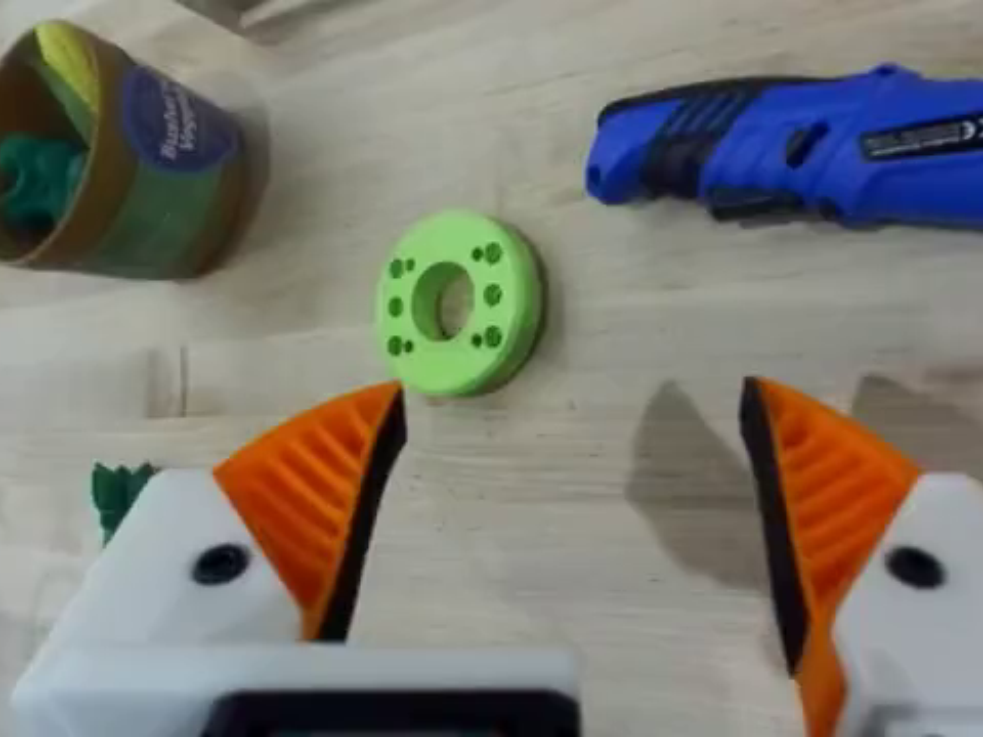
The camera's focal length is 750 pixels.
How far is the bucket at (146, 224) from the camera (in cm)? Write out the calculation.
Physical span: about 12.0 cm
Edges: (97, 272), (119, 50)
Apparent span = sqrt((119 - 97)^2 + (272 - 50)^2) = 223 px
Distance from the camera = focal length * physical span / apparent span = 750 * 12.0 / 223 = 40.4 cm
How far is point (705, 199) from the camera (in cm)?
28.7
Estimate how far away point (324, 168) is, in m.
0.430
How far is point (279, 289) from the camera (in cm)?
43.9
